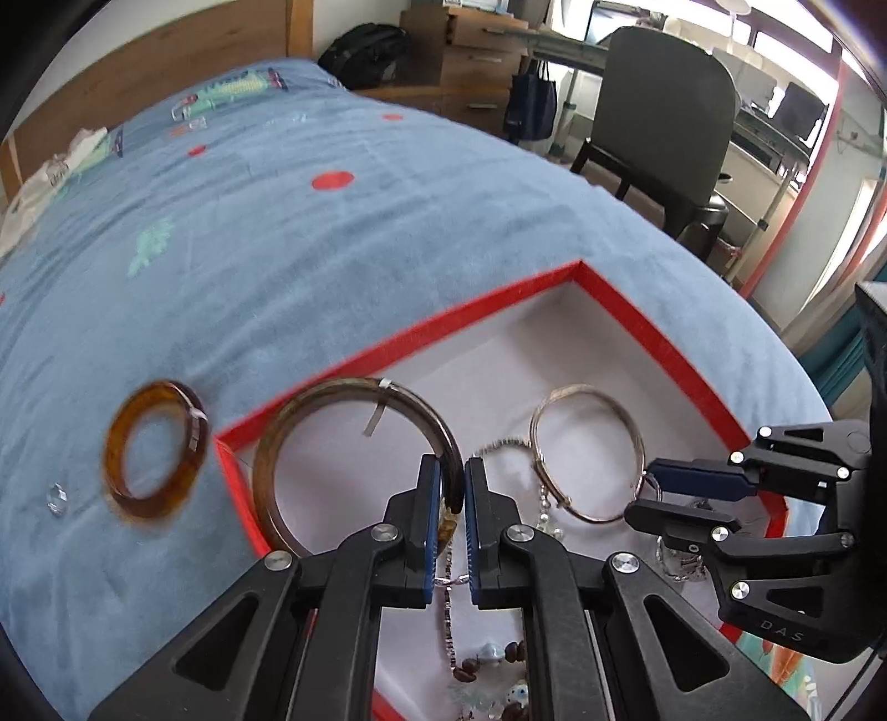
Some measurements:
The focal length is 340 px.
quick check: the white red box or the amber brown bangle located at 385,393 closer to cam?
amber brown bangle

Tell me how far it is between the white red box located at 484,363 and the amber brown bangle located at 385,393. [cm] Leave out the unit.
7.0

